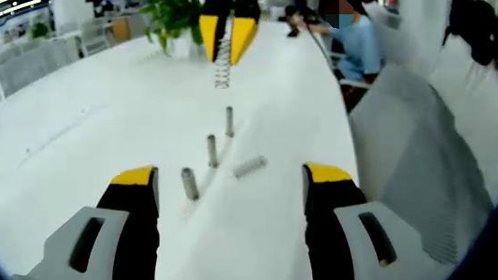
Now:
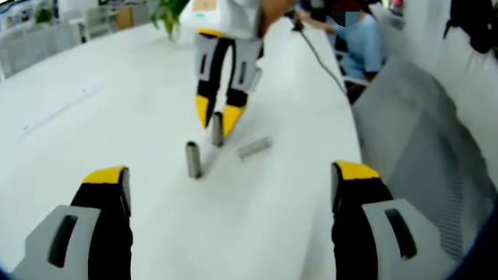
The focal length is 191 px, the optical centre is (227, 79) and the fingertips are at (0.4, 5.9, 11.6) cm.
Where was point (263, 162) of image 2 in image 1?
[258, 181]
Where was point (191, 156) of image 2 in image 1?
[187, 181]
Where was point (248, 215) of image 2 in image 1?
[243, 234]
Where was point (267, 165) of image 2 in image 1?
[262, 184]
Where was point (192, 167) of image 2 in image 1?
[189, 190]
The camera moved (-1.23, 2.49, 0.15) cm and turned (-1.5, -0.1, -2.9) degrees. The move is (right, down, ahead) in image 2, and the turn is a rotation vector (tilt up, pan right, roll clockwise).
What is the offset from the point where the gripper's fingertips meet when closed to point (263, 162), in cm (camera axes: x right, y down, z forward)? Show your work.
Same point in image 1: (258, 181)
Lens distortion: too large to triangulate
Depth by eye ≈ 24.2 cm
Right of the camera ≈ 5.0 cm
Down from the camera ≈ 11.5 cm
Offset = (right, down, depth) − fingertips = (5.0, 11.5, 24.2) − (0.4, 5.9, 11.6) = (4.6, 5.6, 12.6) cm
If I closed now, would that point be between the fingertips? no
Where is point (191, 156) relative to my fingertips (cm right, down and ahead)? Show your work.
Same point in image 1: (187, 181)
Lens distortion: too large to triangulate
Depth by eye ≈ 19.7 cm
Right of the camera ≈ -3.9 cm
Down from the camera ≈ 8.6 cm
Offset = (right, down, depth) − fingertips = (-3.9, 8.6, 19.7) − (0.4, 5.9, 11.6) = (-4.3, 2.7, 8.1) cm
If I closed now, would that point be between the fingertips? no
